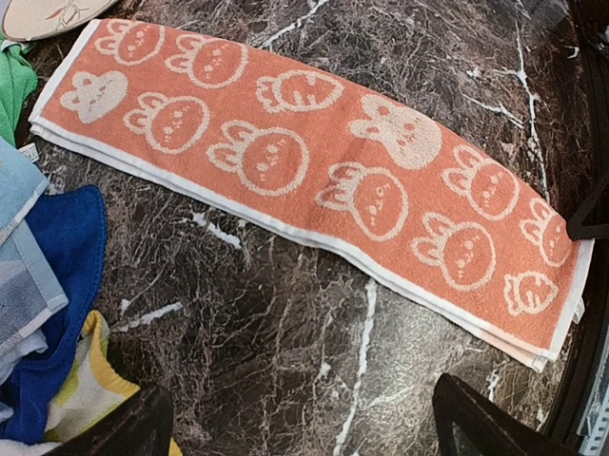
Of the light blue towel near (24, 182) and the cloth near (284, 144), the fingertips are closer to the cloth.
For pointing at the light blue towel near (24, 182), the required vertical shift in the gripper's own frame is up.
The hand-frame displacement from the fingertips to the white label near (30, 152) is 220 millimetres to the left, 63 millimetres up and 144 millimetres forward.
